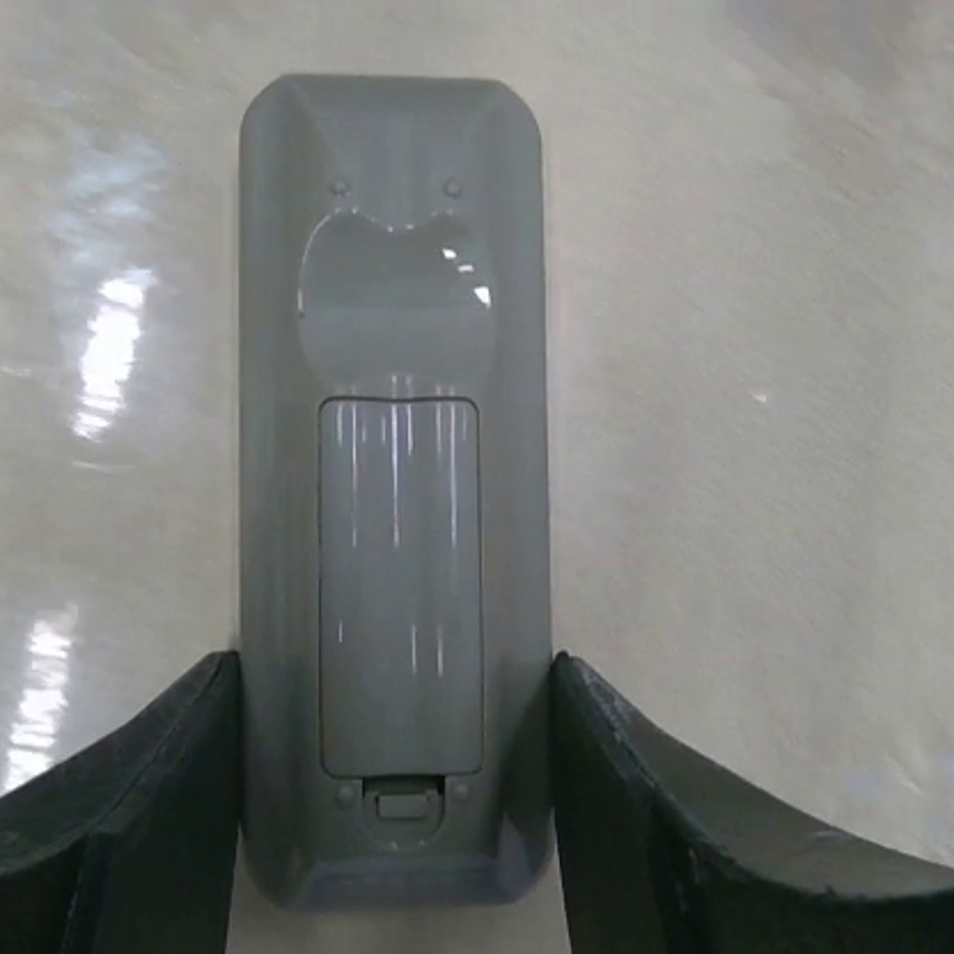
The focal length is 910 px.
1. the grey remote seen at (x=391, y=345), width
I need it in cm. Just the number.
4.9
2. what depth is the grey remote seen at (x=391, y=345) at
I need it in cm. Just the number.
13.4
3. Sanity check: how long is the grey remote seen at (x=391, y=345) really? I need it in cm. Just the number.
12.6
